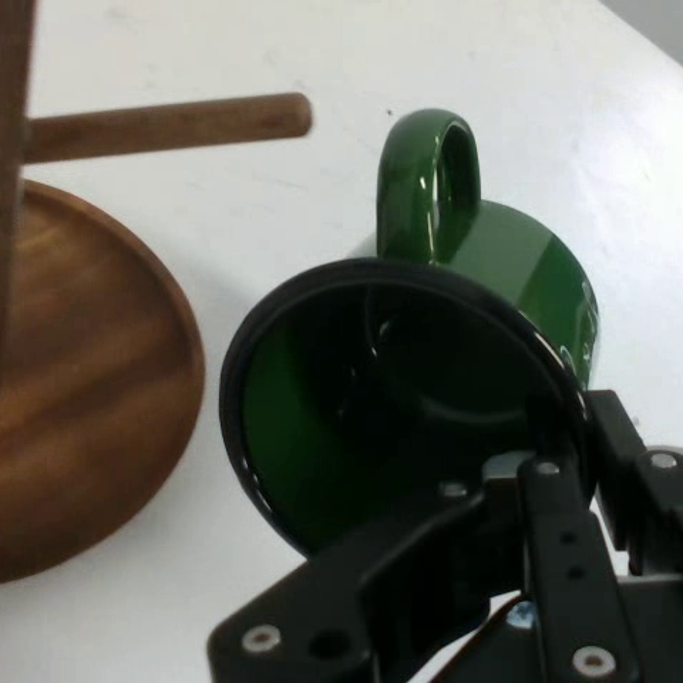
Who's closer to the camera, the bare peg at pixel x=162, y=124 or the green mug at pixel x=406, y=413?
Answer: The bare peg, it seems.
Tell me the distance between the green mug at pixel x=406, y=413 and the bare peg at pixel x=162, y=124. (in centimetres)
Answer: 10.2 cm or so.
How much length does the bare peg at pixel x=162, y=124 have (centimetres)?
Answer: I make the bare peg at pixel x=162, y=124 about 5.9 cm.
